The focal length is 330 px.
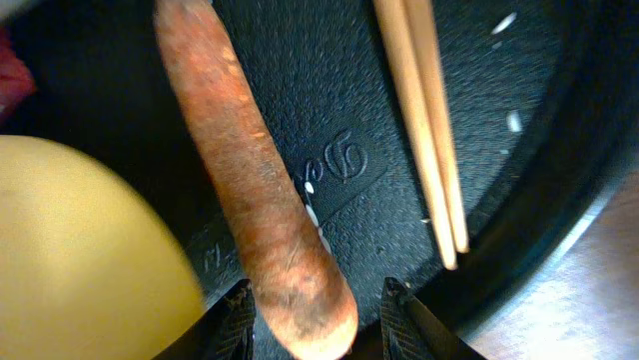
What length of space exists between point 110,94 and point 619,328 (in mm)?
225

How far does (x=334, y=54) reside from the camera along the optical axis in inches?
3.98

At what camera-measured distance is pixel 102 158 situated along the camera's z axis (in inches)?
4.41

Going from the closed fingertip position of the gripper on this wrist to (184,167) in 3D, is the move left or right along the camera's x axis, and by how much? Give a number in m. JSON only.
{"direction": "left", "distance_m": 0.047}

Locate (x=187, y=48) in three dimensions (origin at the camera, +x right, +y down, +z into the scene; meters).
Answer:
(-0.034, -0.034, 0.083)

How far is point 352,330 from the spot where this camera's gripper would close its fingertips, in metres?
0.02

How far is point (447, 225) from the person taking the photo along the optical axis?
0.12 meters

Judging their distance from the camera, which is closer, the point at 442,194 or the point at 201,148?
the point at 201,148

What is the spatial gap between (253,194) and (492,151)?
0.08 meters

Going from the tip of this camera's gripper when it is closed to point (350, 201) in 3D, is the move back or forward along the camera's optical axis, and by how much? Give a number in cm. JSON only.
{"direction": "forward", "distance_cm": 2.2}

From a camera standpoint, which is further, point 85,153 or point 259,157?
point 85,153

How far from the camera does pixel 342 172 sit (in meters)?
0.11

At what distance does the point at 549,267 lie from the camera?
0.354 feet

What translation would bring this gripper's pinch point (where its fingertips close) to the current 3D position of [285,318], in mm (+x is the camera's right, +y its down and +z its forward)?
(-10, 8, 3)

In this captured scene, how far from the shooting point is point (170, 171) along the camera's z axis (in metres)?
0.11

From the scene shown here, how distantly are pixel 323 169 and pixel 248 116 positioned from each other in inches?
1.37

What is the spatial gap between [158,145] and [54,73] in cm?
3.8

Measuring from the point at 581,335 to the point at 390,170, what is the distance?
0.12 m

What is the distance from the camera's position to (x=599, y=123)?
9.8 cm

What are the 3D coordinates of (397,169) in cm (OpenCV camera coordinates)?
(2.7, -0.4, 11.3)

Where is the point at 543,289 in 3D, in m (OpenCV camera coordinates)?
(0.094, 0.046, 0.135)

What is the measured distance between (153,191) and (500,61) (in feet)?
0.41

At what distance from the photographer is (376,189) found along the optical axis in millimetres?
116

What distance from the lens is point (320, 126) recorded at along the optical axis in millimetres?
108
